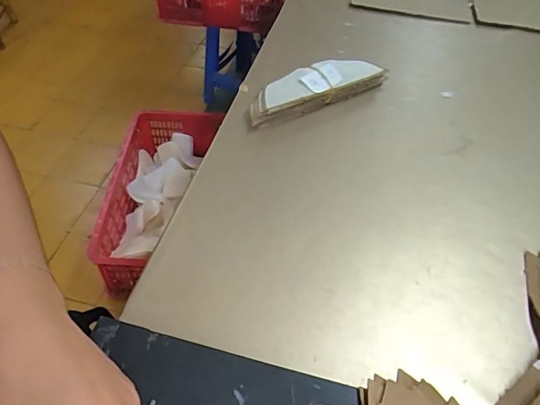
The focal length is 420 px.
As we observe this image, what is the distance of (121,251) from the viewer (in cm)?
115.8

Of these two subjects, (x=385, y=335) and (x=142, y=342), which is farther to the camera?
(x=385, y=335)

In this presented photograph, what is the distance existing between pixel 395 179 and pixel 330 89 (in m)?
0.141

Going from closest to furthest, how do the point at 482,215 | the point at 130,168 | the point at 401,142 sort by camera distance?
the point at 482,215 < the point at 401,142 < the point at 130,168

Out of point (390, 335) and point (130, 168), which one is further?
point (130, 168)

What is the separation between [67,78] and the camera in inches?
73.33

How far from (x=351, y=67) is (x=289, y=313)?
354 mm

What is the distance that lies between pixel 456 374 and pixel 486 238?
0.478 ft

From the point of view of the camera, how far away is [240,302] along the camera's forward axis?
14.40 inches

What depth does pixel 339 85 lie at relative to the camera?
0.535 meters

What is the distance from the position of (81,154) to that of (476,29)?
1.283 meters

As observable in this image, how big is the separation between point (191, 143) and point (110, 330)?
1161 millimetres

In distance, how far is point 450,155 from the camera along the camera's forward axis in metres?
0.497

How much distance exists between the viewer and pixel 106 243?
42.80 inches

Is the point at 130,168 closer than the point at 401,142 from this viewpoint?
No

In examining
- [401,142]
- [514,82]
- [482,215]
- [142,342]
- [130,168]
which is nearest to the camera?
[142,342]

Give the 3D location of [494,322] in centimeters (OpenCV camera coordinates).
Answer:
(18.8, 10.1, 36.5)

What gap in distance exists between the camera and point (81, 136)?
1.575 meters

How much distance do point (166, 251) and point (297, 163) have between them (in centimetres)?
17.8

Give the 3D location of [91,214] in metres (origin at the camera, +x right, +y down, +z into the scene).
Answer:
(-0.569, 0.038, 1.333)

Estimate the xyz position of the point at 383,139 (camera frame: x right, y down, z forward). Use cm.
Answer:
(13.7, -7.6, 51.8)

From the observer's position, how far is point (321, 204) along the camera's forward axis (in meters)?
0.444

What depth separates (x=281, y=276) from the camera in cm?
38.4
